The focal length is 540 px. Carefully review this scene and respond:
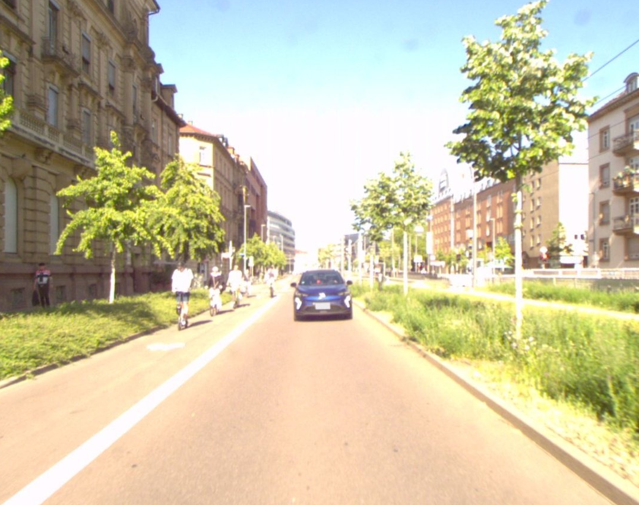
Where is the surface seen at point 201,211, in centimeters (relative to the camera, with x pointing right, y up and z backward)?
(-594, 197, -2678)

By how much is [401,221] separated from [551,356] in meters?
11.1

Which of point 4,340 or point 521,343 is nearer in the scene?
point 521,343

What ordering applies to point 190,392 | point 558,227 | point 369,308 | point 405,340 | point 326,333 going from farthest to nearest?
point 558,227 → point 369,308 → point 326,333 → point 405,340 → point 190,392

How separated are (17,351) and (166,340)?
531cm

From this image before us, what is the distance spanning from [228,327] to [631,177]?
130ft

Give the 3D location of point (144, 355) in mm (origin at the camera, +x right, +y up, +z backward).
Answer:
(-3651, -2145, -11036)

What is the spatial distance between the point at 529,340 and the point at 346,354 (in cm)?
398

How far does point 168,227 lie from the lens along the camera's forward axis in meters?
26.0

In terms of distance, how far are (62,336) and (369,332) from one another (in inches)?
288

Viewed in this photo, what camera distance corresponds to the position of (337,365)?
31.0ft

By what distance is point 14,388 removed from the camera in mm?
7738

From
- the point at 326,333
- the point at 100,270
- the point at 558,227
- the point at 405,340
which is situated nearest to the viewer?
the point at 405,340

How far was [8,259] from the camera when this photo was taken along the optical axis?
19.4 meters

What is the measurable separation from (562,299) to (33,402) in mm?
23174

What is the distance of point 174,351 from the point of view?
37.8 ft

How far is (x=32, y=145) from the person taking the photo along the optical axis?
20.2 metres

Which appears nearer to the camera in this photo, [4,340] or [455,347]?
[455,347]

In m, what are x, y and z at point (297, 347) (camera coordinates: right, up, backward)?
(-0.52, -2.13, -11.90)

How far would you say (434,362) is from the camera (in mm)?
9026

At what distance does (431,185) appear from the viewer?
1802 centimetres

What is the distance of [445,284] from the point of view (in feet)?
154

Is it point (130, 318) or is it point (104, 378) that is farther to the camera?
point (130, 318)
